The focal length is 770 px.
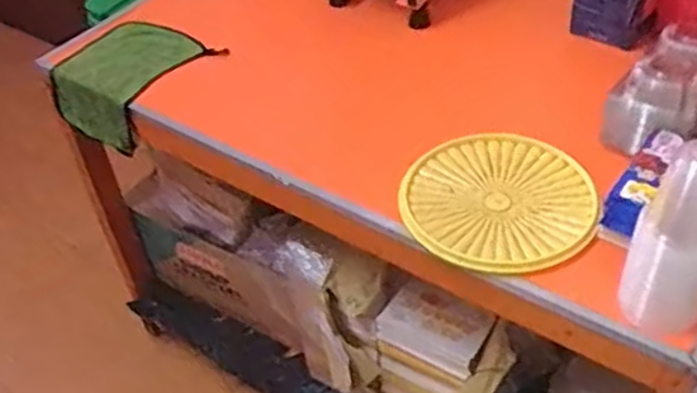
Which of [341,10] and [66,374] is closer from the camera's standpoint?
[341,10]

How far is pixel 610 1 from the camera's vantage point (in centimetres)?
127.8

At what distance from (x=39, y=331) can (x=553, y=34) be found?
1.573 meters

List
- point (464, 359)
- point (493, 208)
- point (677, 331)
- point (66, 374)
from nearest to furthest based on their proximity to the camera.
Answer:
1. point (677, 331)
2. point (493, 208)
3. point (464, 359)
4. point (66, 374)

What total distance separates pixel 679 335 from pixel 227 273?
39.41 inches

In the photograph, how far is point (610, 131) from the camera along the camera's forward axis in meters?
1.105

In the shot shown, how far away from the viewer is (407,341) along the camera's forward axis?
1.306 metres

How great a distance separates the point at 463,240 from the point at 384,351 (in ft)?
1.369

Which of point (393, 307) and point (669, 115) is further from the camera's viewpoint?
point (393, 307)

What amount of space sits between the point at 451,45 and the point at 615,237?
58.8 centimetres

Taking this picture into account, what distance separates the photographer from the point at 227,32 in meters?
1.412

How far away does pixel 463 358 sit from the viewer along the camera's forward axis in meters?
1.260

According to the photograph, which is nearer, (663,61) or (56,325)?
(663,61)

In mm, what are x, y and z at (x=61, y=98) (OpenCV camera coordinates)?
(-522, -179, 1390)

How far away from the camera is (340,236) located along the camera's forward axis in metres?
1.073

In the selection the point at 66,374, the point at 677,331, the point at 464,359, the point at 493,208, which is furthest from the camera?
the point at 66,374

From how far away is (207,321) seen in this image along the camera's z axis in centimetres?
178.8

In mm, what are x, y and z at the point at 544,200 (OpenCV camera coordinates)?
(264, 6, 1034)

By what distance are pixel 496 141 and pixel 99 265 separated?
131.6cm

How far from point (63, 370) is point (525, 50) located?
1.436 meters

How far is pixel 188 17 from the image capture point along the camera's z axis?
1443 mm

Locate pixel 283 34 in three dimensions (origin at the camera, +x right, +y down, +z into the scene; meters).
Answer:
(-0.122, -0.303, 1.430)

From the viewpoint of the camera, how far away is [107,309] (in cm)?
197.7
